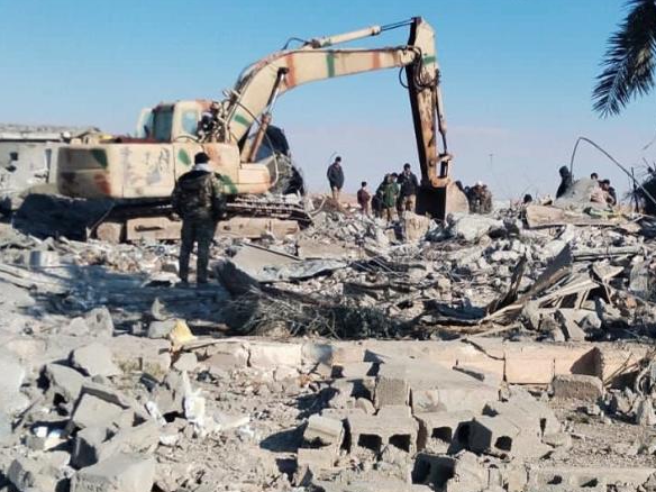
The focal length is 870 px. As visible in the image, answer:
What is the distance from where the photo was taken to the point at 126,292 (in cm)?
1039

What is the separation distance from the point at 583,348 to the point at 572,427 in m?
1.24

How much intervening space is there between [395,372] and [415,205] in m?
13.2

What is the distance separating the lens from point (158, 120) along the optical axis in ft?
52.1

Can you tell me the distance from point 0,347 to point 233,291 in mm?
2539

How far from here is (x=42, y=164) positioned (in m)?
19.1

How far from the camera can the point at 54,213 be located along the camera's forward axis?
53.7 ft

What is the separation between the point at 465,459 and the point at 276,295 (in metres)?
3.68

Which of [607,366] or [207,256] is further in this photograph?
[207,256]

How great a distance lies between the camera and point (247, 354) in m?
7.37

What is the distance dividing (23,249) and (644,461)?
10.1 metres

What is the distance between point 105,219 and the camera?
49.2 feet

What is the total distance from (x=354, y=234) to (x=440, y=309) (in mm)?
7773

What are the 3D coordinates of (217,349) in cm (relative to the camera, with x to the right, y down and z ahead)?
(-92, 86, 740)

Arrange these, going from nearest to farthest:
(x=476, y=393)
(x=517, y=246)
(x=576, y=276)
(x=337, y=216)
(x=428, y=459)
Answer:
(x=428, y=459) < (x=476, y=393) < (x=576, y=276) < (x=517, y=246) < (x=337, y=216)

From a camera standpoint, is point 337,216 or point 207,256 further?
point 337,216

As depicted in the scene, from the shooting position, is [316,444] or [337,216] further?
[337,216]

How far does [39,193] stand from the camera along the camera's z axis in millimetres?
16808

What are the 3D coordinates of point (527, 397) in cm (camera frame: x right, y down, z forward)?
(148, 112, 646)

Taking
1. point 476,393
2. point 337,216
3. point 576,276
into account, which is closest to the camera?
point 476,393

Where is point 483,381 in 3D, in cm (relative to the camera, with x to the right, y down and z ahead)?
(120, 104, 673)

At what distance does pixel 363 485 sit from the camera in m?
4.64

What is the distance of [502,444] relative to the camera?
5589mm
